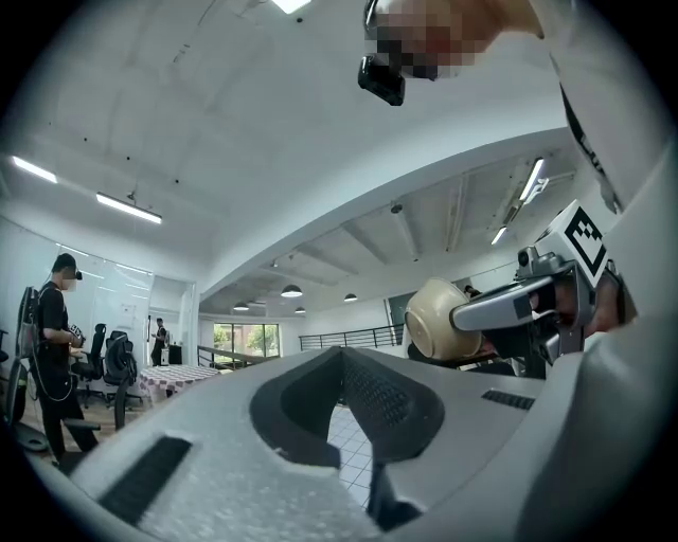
What's the distance to point (368, 234) from the camera position in m?
=> 4.75
What's the depth to point (376, 248) in m?
=> 5.64
Does point (362, 228) sit beyond the 3 m mark from the camera? (Y/N)
=> Y
Which one is deeper in the image, point (458, 255) or point (479, 211)?
=> point (458, 255)
What's the distance to point (428, 140) from the camera position in m?
=> 0.93
Depth reading at point (206, 231) in m?
=> 3.13
Tell me how far it is between point (376, 248) and point (206, 231). Measure in m.
=> 5.17
If you stretched a string from point (428, 140) straight to point (368, 234), how long would it be in m?
=> 3.82
